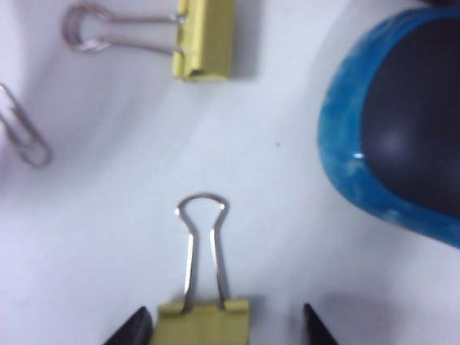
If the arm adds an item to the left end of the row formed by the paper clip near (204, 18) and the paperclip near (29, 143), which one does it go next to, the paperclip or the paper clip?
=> the paperclip
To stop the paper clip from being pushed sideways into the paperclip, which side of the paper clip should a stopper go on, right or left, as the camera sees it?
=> left
